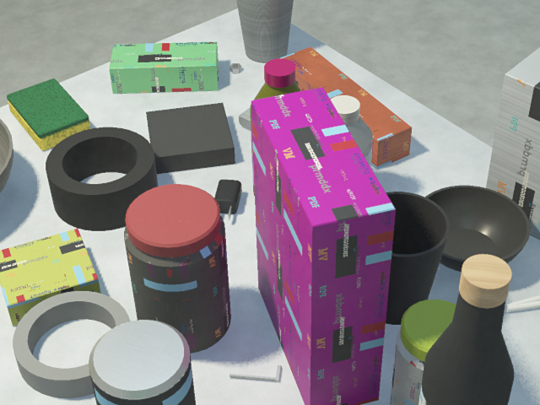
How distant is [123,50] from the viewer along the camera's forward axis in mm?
1152

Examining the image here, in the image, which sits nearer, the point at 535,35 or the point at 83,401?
the point at 83,401

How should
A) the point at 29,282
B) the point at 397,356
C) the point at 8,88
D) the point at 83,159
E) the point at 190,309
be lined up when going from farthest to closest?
the point at 8,88, the point at 83,159, the point at 29,282, the point at 190,309, the point at 397,356

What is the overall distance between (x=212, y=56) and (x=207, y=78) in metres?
0.026

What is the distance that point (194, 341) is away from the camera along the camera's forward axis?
0.830 meters

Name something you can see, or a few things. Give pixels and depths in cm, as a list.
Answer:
- box [45, 272]: 88.7 cm

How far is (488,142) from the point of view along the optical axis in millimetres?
2210

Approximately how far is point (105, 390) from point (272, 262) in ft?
0.633

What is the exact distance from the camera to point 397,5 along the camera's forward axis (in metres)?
2.677

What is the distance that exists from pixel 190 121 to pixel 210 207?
0.292m

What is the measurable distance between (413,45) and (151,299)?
1.848 m

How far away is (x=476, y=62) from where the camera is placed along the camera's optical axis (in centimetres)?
245.8

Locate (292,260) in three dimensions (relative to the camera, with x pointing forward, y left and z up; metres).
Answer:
(0.736, -0.017, -0.044)

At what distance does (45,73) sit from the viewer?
245.5 centimetres

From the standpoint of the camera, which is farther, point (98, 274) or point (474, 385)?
point (98, 274)

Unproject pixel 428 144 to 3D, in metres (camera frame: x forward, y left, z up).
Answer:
(1.063, -0.173, 0.063)

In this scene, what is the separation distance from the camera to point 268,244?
0.813 meters

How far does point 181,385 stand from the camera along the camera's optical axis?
70.0 centimetres
